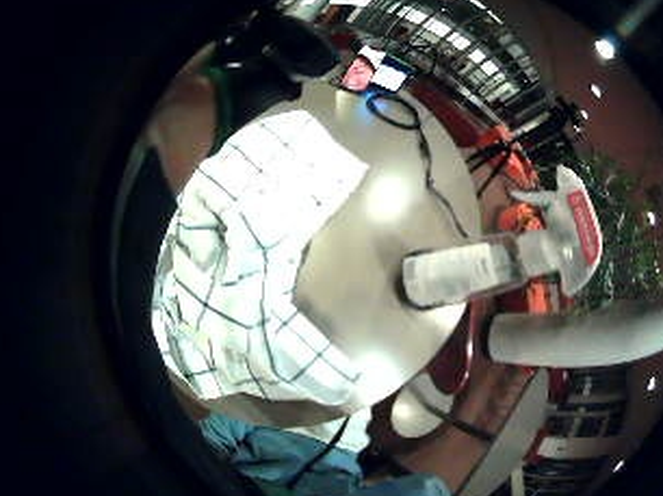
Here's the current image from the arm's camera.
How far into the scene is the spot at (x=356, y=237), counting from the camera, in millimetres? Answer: Roughly 246mm
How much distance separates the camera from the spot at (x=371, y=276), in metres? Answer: Roughly 0.231m
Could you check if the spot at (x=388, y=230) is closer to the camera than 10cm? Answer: No
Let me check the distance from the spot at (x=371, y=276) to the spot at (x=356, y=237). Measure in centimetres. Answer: Roughly 6.3cm
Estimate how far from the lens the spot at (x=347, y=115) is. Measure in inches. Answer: Roughly 13.2in
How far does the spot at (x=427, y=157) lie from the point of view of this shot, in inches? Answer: Roughly 13.1in
